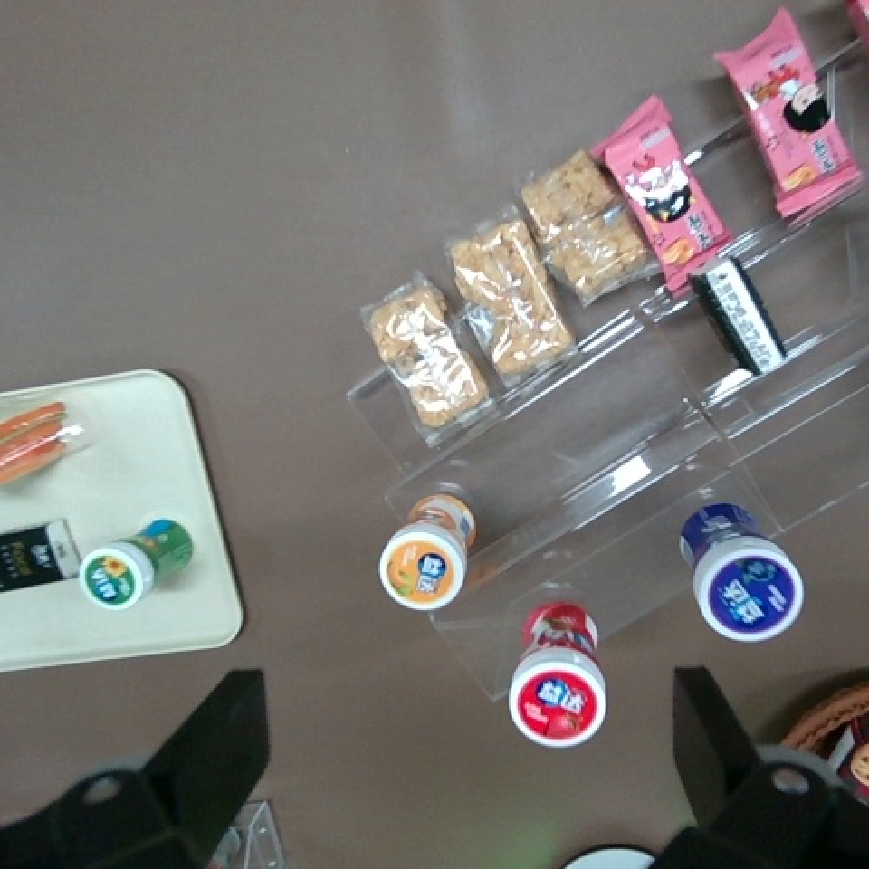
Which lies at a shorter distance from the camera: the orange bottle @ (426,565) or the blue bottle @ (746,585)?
The blue bottle is the nearer one.
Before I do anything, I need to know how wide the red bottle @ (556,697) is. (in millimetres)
I'd estimate 50 mm.
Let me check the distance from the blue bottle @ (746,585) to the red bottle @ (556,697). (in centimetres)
That's roughly 12.3 cm.
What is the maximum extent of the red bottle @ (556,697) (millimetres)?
It measures roughly 90 mm.
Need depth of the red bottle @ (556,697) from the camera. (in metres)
Looks like 0.393 m.
